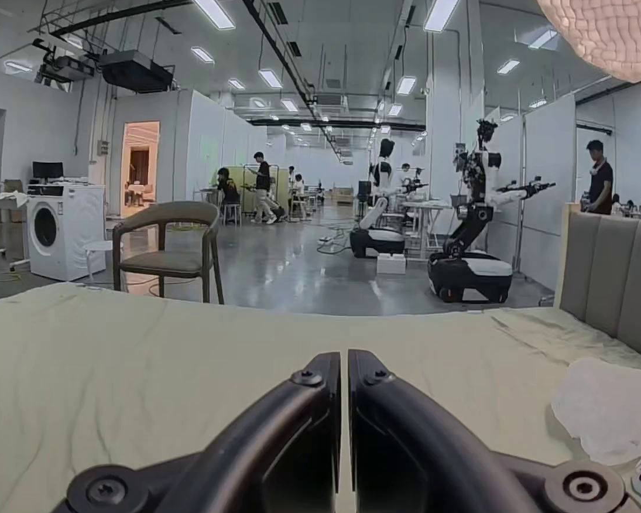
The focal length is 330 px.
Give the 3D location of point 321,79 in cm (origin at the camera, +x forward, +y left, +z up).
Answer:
(825.3, 3.4, 483.1)

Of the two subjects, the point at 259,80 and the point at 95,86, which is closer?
the point at 95,86

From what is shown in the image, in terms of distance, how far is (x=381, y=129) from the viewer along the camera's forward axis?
7698mm

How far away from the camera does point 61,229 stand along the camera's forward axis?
2.334 m

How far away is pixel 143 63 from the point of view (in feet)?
18.062

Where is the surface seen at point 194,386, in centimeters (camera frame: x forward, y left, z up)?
(63.2, 26.1, -27.2)

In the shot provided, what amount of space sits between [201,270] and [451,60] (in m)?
6.113

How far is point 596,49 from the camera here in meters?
0.814

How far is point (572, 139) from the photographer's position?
6.785 feet

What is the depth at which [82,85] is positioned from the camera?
603.0 cm

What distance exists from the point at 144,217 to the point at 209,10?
377.8 centimetres

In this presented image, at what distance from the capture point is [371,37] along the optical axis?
22.650ft

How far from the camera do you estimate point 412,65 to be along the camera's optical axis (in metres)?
6.847

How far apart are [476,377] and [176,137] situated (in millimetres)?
7787

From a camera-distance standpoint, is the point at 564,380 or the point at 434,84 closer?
the point at 564,380

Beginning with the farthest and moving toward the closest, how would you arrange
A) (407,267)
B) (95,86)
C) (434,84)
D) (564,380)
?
(95,86) → (434,84) → (407,267) → (564,380)

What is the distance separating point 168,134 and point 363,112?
4977 millimetres

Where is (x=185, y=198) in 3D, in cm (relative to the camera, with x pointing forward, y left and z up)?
(709.2, 307.9, 124.1)

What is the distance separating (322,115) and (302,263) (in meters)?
5.626

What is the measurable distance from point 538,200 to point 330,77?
7.260m

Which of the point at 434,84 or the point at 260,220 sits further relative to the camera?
the point at 260,220

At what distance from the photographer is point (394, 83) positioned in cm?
766.1

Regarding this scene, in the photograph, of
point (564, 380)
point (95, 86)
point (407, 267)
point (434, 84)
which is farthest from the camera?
point (95, 86)
